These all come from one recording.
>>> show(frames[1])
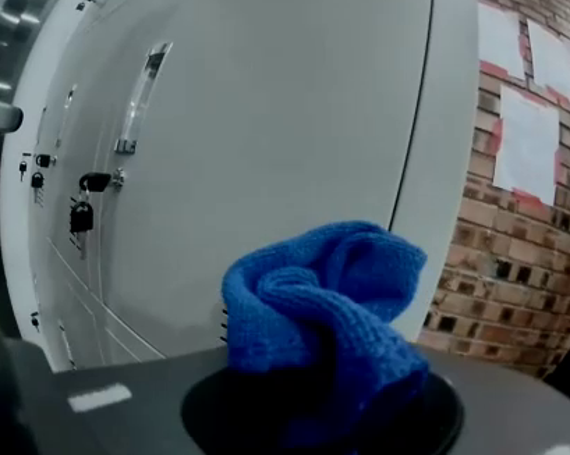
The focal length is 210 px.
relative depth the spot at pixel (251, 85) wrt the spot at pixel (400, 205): 3.1 centimeters
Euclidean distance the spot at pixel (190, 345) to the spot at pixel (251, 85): 18.2 centimeters
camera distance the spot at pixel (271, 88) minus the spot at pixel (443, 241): 3.2 centimeters
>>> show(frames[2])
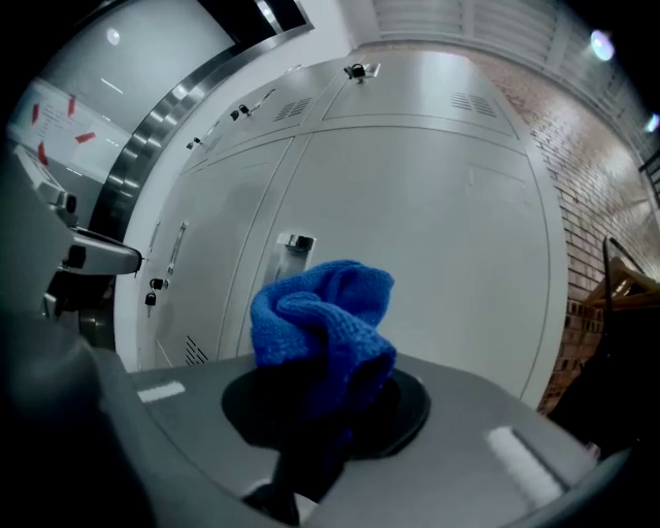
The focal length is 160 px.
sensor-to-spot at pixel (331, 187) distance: 13.9 centimeters
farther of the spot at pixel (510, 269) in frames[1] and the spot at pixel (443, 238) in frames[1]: the spot at pixel (510, 269) in frames[1]
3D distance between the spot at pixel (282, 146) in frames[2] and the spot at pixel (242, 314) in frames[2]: 22.1 centimeters
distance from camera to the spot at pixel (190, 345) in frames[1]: 14.5 centimeters
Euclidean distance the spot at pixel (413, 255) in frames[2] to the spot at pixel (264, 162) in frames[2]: 22.2 centimeters
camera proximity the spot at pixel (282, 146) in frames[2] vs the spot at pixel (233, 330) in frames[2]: the spot at pixel (233, 330) in frames[2]
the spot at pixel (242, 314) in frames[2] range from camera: 14.1 centimeters
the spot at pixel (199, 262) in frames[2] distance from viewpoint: 18.9 centimeters
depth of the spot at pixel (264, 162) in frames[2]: 18.8 centimeters
